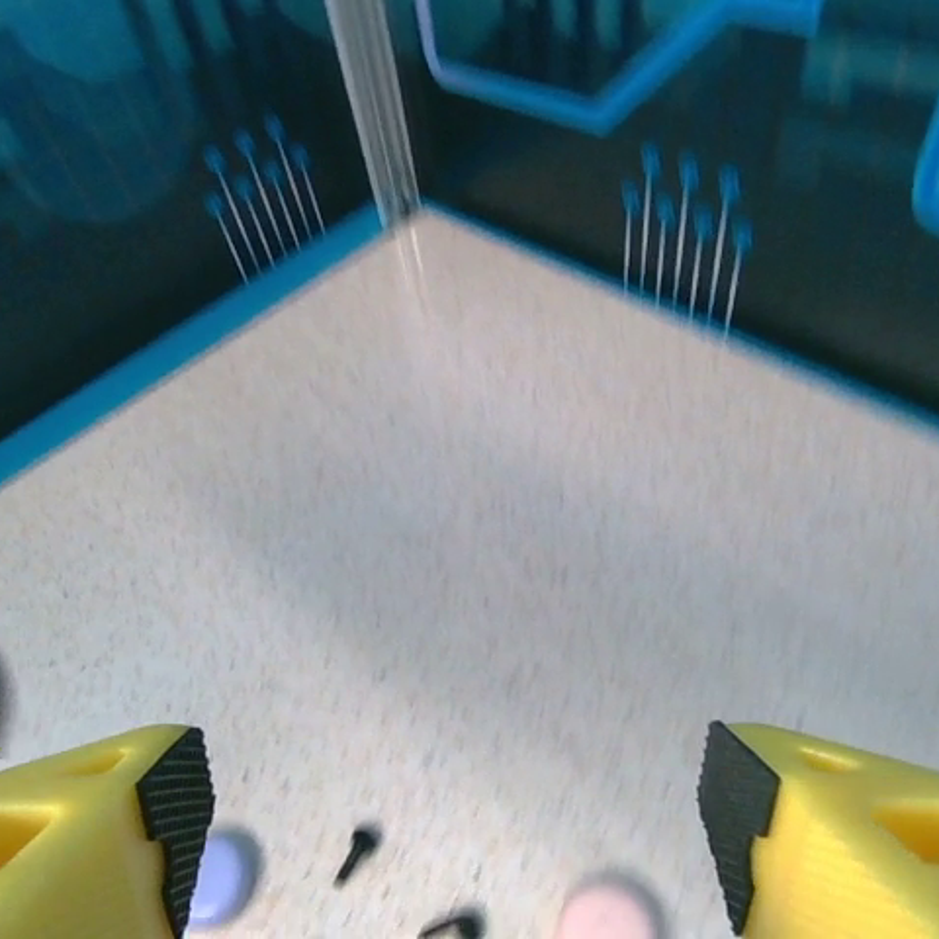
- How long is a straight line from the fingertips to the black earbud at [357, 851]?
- 38.4 centimetres
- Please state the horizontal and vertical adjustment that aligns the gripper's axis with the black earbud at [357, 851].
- left: 5.1 centimetres; down: 30.8 centimetres
